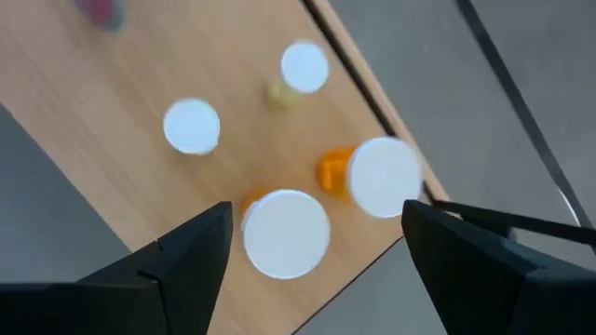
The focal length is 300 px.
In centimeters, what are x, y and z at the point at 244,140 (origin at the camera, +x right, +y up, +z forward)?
(-3.4, 1.7, 20.9)

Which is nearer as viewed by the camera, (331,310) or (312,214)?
(312,214)

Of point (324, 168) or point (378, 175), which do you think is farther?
point (324, 168)

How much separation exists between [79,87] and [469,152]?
4.679 feet

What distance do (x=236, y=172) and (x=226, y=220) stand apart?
4.41 inches

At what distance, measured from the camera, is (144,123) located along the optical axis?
193mm

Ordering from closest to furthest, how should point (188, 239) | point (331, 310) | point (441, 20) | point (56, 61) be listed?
point (188, 239) < point (56, 61) < point (331, 310) < point (441, 20)

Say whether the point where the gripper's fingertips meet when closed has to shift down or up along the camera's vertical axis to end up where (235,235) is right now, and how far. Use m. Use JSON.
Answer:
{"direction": "down", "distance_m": 0.030}

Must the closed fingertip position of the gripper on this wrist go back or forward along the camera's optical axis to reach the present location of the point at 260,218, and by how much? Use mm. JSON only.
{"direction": "forward", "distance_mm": 40}

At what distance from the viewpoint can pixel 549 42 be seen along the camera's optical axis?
1403mm

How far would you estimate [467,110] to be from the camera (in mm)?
1290

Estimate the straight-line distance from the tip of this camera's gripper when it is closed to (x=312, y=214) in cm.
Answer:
4.5

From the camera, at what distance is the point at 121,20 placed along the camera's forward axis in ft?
0.614

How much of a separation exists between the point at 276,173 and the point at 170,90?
89 millimetres

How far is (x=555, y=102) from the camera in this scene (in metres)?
1.420

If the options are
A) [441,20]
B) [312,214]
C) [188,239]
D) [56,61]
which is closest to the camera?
[188,239]

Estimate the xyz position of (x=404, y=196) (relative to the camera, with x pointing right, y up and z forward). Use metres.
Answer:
(0.061, -0.017, 0.167)

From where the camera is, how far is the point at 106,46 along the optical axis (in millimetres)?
186

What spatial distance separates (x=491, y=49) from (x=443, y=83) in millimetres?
302

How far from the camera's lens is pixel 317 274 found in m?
0.224

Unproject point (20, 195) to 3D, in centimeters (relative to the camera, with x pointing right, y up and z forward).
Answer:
(-19.3, -2.1, 21.2)

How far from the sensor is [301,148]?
0.719 ft

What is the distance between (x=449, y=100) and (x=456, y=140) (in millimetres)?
176

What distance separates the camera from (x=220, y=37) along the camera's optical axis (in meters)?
0.203

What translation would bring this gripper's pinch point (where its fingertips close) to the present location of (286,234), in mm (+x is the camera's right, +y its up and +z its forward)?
(-15, -15, 42)

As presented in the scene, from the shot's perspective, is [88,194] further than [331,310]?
No

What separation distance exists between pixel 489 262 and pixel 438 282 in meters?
0.023
